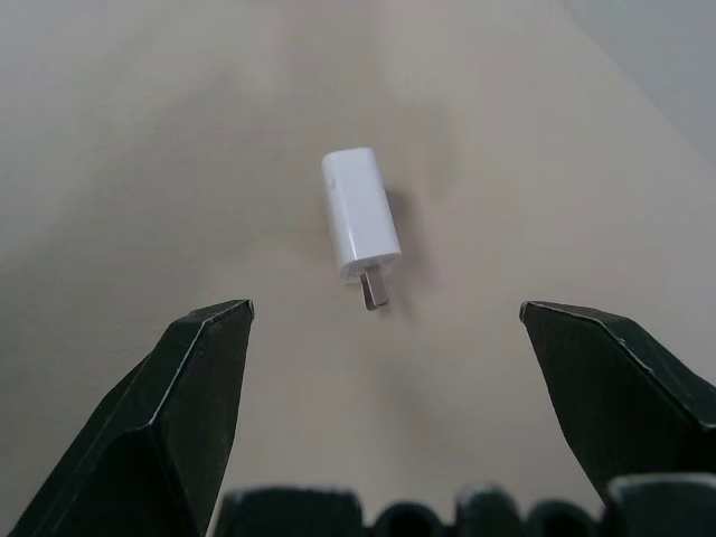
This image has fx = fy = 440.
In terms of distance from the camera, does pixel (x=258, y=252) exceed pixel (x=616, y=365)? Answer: yes
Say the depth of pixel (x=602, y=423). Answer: approximately 74mm
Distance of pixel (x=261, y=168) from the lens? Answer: approximately 214mm
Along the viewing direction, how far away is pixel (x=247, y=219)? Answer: approximately 205mm
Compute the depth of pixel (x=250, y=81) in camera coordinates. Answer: approximately 226mm
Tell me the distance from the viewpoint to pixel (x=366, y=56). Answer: approximately 241mm
